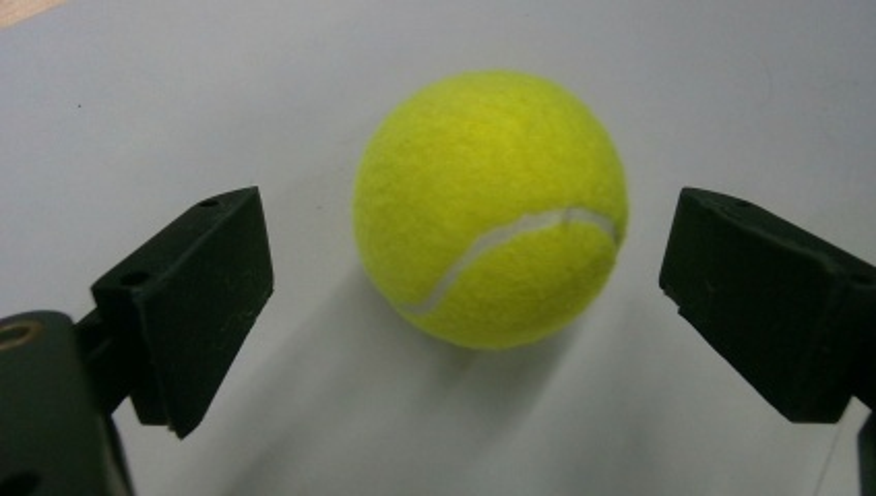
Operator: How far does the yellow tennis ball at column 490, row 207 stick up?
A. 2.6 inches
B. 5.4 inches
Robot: A.
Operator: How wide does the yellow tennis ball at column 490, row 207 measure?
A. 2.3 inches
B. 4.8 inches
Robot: A.
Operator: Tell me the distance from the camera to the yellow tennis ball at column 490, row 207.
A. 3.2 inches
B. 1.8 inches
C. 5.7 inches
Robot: A.
